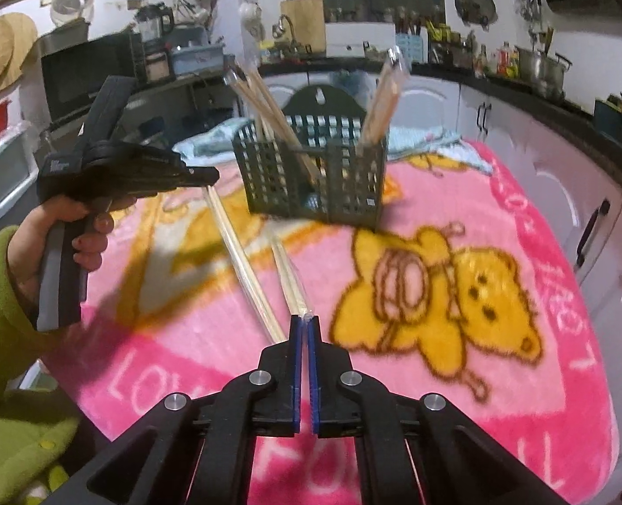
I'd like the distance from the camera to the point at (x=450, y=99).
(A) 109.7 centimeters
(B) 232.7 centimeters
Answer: (A)
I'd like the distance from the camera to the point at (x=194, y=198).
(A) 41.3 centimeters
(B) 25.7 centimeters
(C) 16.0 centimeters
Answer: (A)
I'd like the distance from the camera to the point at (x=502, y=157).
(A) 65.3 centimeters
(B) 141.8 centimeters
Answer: (A)
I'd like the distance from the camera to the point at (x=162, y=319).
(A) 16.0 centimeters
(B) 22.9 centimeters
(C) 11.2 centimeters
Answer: (B)
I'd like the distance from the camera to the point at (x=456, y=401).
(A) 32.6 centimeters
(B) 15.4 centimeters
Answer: (B)
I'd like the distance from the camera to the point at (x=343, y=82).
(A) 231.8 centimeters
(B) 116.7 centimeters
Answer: (B)
